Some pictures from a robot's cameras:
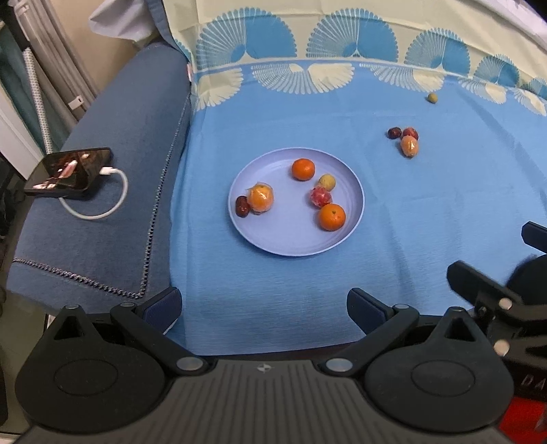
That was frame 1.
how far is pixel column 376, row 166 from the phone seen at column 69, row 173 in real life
475 millimetres

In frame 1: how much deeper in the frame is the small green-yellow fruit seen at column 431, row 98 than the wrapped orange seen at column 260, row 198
111 millimetres

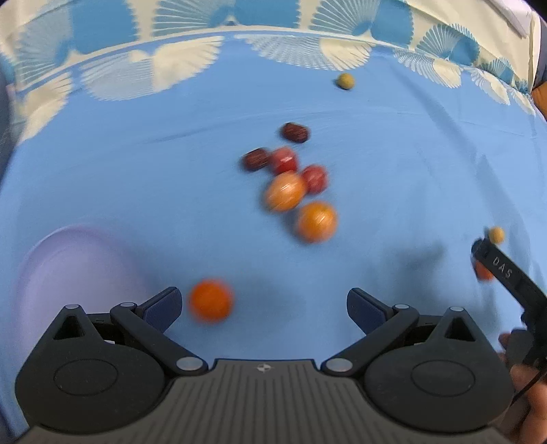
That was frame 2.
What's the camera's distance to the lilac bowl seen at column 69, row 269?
205 millimetres

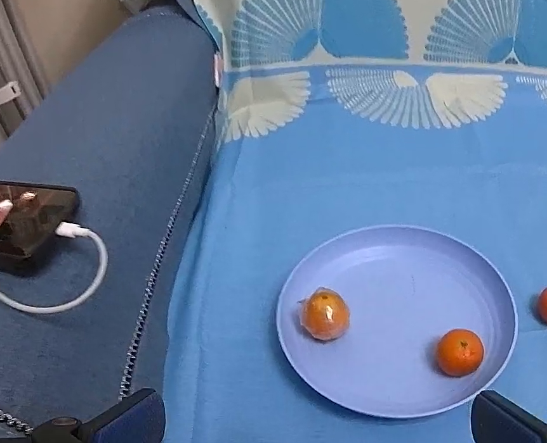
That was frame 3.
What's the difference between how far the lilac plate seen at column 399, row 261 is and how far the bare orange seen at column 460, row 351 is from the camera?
104 millimetres

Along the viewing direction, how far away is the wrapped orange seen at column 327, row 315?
365 millimetres

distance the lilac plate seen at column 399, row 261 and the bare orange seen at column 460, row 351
122 millimetres

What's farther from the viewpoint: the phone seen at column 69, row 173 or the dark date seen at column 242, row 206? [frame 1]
the dark date

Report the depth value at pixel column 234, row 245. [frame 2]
239 millimetres

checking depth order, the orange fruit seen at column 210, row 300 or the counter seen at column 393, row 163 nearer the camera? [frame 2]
the orange fruit

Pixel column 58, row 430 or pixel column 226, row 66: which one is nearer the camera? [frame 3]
pixel column 58, row 430

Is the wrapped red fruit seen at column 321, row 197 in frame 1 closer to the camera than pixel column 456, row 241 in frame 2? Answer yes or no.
no

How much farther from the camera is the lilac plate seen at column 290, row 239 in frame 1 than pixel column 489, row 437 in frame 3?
243 millimetres

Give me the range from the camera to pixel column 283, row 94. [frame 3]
702 millimetres

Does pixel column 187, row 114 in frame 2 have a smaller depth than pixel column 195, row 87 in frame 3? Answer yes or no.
yes

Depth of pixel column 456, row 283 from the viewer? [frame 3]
398 millimetres

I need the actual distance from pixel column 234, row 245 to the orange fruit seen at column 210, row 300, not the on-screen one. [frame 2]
61 millimetres

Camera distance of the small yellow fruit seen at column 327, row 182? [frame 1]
373 millimetres

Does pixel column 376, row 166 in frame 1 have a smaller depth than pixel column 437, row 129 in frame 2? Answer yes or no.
no

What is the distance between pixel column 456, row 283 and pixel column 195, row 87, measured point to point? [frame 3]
404 millimetres

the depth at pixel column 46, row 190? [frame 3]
329 millimetres

